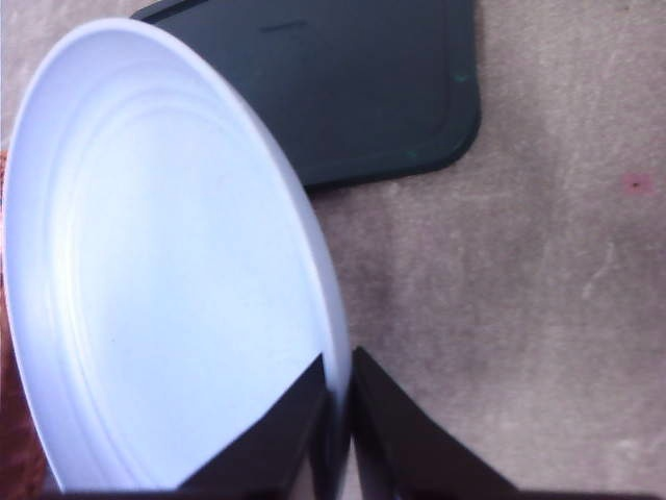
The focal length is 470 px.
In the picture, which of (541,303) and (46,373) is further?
(46,373)

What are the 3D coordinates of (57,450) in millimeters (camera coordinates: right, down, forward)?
(-125, 89, 207)

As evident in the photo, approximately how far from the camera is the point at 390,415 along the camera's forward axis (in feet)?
0.284

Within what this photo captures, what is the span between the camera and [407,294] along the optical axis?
216 mm

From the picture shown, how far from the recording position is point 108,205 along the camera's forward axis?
19.9 cm

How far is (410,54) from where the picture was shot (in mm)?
234

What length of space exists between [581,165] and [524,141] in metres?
0.025

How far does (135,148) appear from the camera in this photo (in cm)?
17.8

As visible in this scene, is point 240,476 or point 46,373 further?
point 46,373

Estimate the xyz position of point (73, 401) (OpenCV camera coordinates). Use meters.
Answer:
(-0.123, 0.070, 0.216)

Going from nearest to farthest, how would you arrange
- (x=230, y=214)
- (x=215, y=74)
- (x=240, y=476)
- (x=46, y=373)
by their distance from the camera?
(x=240, y=476)
(x=215, y=74)
(x=230, y=214)
(x=46, y=373)

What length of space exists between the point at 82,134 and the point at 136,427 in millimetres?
123

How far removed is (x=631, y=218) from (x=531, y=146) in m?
0.049

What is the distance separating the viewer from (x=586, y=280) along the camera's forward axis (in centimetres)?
18.2

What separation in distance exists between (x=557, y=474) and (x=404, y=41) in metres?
0.203

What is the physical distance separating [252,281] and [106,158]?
9.2cm

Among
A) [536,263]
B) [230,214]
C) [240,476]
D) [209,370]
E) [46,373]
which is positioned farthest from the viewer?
[46,373]

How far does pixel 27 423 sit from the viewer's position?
11.34 inches

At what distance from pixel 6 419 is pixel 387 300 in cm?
23.4

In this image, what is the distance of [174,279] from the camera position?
180mm

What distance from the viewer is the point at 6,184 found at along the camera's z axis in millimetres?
203

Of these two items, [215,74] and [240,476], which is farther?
[215,74]

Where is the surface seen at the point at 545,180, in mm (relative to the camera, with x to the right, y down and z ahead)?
(85, -28, 197)
